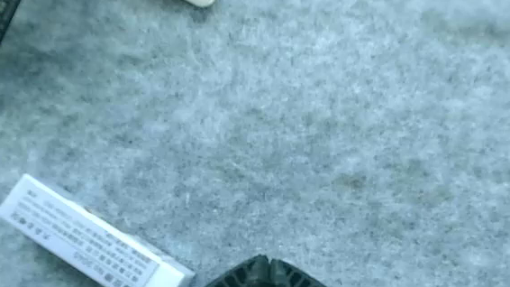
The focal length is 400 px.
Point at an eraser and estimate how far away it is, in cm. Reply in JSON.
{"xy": [95, 246], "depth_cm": 12.1}
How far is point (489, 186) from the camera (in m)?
0.14
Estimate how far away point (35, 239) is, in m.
0.12
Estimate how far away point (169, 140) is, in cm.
14.0
